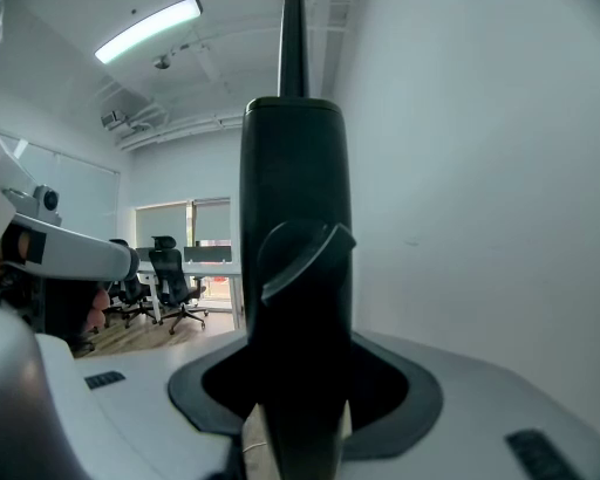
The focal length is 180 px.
Out of point [308, 230] and point [144, 302], closest to the camera is point [308, 230].
The distance separating point [390, 169] and point [331, 160] is roughly 96 centimeters.
Between point [384, 164] and point [361, 211], the lens is nearest to point [384, 164].
Point [331, 160] lies at roughly 8 centimeters from the camera.
The distance of point [361, 211] from point [384, 164] is about 44 centimeters.
Point [185, 315] is at a depth of 196 centimeters.
Point [390, 169] lies at roughly 84 centimeters from the camera.
